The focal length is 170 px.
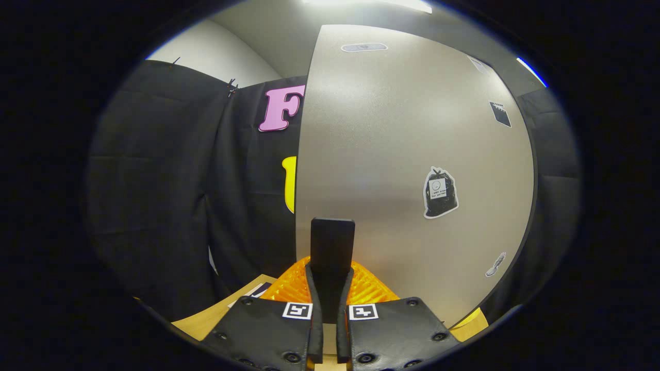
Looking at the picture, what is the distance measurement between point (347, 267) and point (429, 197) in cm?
11.5

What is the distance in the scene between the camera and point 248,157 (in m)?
0.89

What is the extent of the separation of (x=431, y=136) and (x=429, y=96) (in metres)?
0.07

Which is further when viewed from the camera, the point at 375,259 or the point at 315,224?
the point at 375,259

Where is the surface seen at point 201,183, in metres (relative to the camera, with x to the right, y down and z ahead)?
(-0.885, -0.046, 0.873)

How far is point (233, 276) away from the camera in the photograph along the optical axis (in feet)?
2.94

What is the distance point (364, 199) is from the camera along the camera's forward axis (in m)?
0.16

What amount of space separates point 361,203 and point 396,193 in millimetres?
37

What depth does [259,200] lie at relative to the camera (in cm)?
88.4

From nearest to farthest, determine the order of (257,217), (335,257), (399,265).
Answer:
(335,257)
(399,265)
(257,217)

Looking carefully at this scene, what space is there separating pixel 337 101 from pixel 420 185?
140 mm

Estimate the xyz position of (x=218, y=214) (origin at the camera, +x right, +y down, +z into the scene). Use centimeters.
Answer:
(-73.7, 18.7, 88.4)

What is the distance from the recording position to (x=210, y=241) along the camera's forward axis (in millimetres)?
878

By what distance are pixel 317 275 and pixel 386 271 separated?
85 mm

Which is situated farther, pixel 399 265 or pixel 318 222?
pixel 399 265

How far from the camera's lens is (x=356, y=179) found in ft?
0.52

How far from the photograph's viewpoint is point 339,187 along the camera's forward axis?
0.519 ft

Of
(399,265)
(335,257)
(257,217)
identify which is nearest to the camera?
(335,257)

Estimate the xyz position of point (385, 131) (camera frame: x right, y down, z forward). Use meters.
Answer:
(0.059, -0.070, 0.158)

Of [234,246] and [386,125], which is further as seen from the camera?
[234,246]

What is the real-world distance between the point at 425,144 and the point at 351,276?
0.17m

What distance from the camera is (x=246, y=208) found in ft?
2.91

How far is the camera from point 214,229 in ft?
2.89
